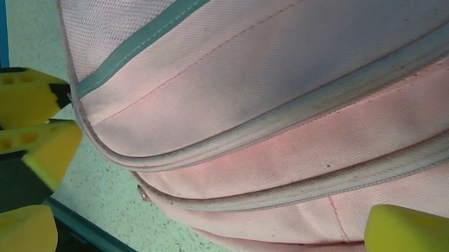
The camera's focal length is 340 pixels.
[request] At what distance from the camera does the bag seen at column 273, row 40 appear?
a: 127 mm b: 86 mm
[reply] a
[request] In gripper terms, how much left/right and up/down until the tool tip points at the bag?
a: right: 24 mm, up: 35 mm b: left: 24 mm, down: 35 mm c: left: 24 mm, up: 35 mm d: right: 24 mm, down: 35 mm
[reply] a
